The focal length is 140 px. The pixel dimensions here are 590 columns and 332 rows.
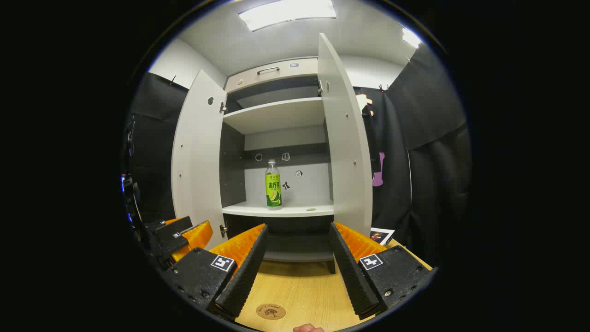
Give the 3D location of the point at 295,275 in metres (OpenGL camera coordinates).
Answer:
(0.001, -0.462, -0.429)

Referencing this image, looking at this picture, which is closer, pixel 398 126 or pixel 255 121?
pixel 255 121

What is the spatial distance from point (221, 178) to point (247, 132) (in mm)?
351

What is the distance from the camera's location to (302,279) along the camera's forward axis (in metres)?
0.395

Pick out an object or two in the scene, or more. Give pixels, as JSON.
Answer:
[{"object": "coaster", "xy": [270, 311]}]

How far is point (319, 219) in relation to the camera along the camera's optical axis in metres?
0.699

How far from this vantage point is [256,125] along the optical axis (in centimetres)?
64.4

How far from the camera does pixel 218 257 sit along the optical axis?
0.222 ft

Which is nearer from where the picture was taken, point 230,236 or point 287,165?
point 230,236

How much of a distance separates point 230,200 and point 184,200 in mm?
284

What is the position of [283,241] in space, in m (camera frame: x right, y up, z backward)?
(-0.055, -0.345, -0.589)

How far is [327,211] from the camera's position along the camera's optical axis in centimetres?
44.5

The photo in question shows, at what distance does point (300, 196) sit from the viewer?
0.741 meters

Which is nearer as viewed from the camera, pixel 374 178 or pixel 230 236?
pixel 230 236

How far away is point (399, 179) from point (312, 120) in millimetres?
835

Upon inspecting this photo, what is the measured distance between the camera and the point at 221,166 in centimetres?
54.0

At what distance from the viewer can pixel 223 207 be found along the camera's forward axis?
0.532 m

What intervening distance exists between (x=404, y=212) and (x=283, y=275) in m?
1.074
